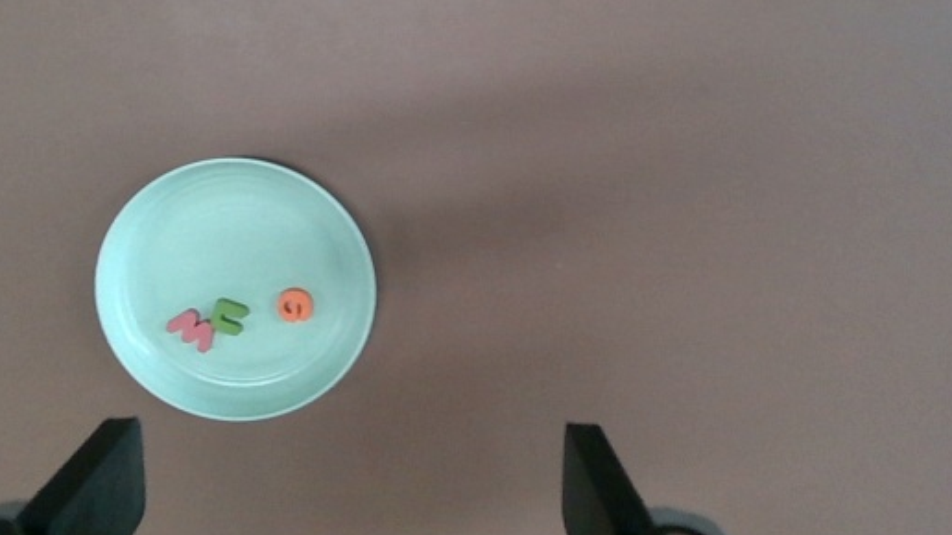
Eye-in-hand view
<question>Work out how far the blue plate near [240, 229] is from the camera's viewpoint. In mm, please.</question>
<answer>527</answer>
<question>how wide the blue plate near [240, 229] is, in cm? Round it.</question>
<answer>20</answer>
